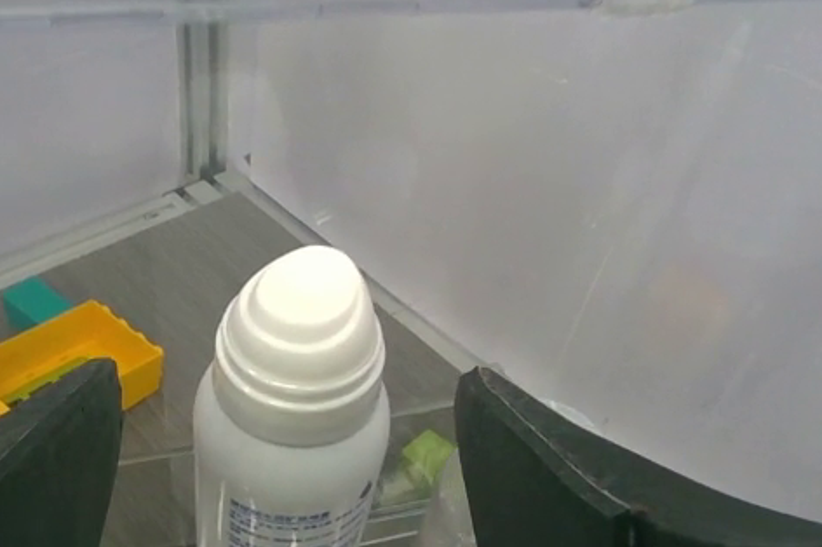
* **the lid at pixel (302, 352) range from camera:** 5.4 inches
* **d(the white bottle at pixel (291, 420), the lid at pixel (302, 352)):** 0.6 inches
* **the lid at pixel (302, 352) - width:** 1.3 inches
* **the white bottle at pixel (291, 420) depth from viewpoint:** 5.6 inches
